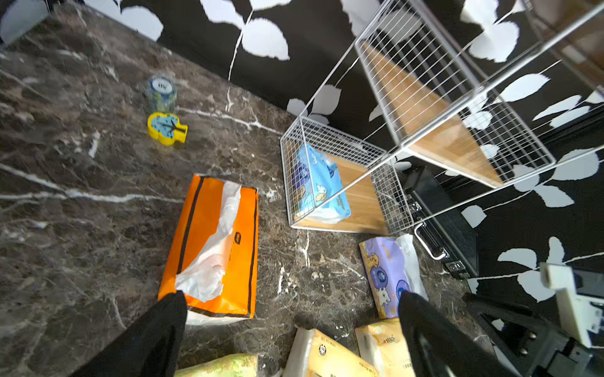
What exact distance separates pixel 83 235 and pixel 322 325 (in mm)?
345

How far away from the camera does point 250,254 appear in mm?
256

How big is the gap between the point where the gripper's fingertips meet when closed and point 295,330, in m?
0.275

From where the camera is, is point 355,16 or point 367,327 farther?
point 355,16

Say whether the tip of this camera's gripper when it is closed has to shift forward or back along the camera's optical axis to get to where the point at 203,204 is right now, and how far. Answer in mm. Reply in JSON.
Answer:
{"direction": "forward", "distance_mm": 159}

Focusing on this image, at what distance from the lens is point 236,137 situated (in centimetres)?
42.5

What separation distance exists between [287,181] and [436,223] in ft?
1.558

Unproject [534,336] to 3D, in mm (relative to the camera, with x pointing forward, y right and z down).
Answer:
(256, 289, 175)

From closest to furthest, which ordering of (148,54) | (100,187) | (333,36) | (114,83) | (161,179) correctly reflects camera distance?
1. (100,187)
2. (161,179)
3. (114,83)
4. (148,54)
5. (333,36)

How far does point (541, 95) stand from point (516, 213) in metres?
0.353

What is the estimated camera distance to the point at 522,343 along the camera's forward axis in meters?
0.263

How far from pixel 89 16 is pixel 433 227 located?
2.935 ft

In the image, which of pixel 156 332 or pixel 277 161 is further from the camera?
pixel 277 161

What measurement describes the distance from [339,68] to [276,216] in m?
0.360

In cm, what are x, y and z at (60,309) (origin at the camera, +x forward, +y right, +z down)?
(20.6, -23.0, 11.7)

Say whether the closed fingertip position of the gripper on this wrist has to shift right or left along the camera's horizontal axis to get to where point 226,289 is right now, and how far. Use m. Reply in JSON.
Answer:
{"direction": "left", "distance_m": 0.074}

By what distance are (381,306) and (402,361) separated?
0.274ft

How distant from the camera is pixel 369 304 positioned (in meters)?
0.421

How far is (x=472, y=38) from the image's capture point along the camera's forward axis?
449mm

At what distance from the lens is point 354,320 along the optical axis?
1.262 ft

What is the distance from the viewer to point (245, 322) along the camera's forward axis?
0.945ft

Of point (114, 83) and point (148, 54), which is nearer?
point (114, 83)

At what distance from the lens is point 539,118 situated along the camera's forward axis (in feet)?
2.030

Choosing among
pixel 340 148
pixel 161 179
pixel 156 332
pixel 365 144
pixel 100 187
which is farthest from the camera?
pixel 365 144

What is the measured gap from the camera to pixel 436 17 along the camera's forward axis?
41.9cm

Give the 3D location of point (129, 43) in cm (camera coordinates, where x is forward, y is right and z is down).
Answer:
(38.5, -30.4, -23.8)

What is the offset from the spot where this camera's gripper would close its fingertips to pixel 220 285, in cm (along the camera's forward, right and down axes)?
(11.8, -7.7, 4.6)
